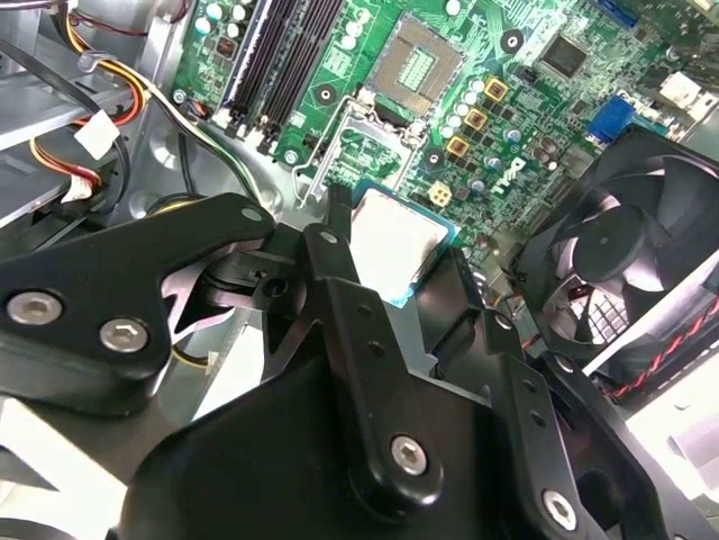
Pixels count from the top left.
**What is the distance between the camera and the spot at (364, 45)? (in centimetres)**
24.3 cm.

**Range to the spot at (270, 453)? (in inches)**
I'd say 2.4 in.

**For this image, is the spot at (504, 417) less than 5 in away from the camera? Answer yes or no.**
yes

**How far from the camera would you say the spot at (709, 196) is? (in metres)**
0.162 m from the camera.

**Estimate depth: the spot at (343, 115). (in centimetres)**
26.0 cm.

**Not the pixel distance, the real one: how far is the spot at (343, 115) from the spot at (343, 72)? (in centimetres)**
Around 2.3 cm, point to point.

